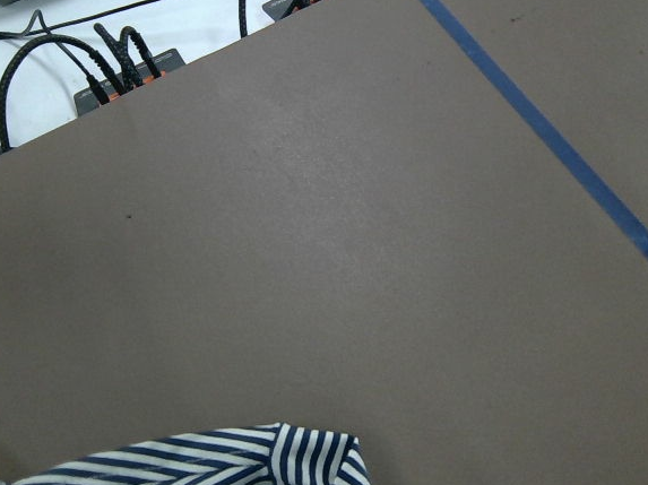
Relative to the camera, the fabric at (208, 470) sits at a depth of 21.8 centimetres.
Along the optical axis, the surface at (166, 46) lies beyond the surface at (41, 245) by 17.6 centimetres.
The surface at (366, 467) and the surface at (475, 49) differ in depth, and the closer of them is the surface at (366, 467).
Comparing the surface at (378, 473) with the surface at (405, 189), the nearer to the camera is the surface at (378, 473).
